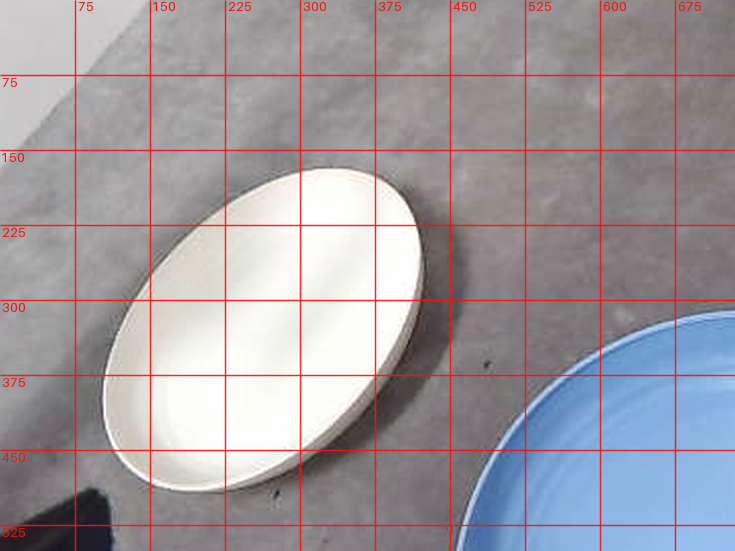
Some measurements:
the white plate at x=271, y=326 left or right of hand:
left
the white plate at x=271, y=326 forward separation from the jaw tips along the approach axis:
37 cm
